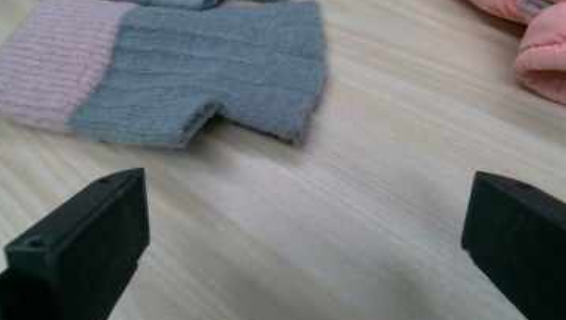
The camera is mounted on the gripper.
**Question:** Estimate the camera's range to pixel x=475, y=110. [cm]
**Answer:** 15.2 centimeters

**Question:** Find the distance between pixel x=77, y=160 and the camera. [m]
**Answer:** 0.146 meters

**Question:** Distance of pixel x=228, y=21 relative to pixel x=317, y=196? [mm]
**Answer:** 102 millimeters

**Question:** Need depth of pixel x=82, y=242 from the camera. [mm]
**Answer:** 60 millimeters

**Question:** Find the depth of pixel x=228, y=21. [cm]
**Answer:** 17.2 centimeters

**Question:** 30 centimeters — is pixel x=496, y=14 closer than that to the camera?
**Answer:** yes

